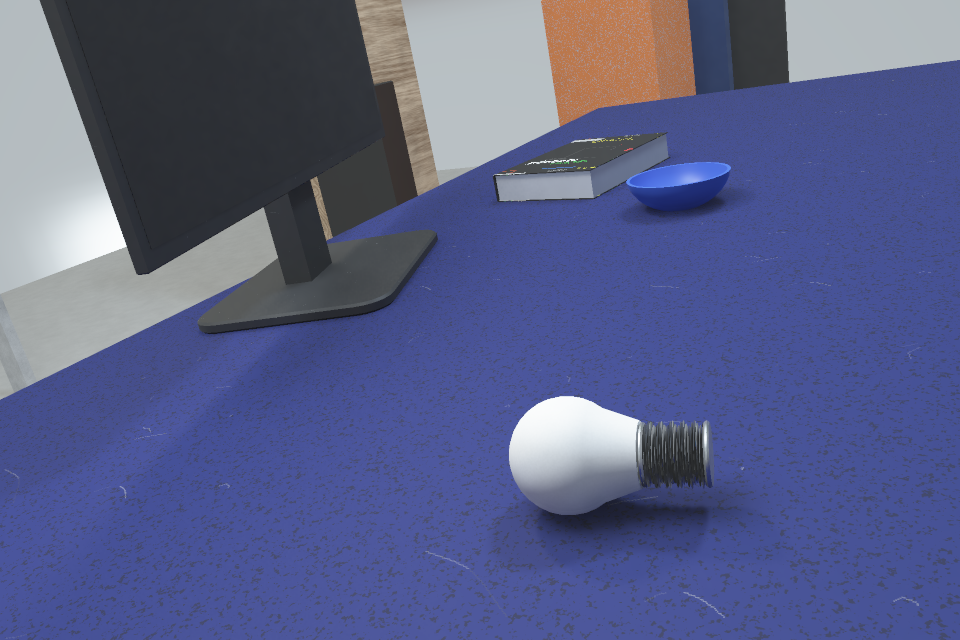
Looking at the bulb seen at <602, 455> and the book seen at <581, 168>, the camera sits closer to the bulb.
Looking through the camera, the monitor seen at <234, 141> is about 0.563 meters away.
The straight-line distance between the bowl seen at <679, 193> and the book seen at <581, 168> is 0.167 meters.
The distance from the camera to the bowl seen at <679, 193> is 0.689 meters.
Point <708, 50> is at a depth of 3.138 meters.
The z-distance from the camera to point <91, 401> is 0.539 meters.
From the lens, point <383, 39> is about 2.928 meters away.
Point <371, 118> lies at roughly 0.879 meters from the camera.
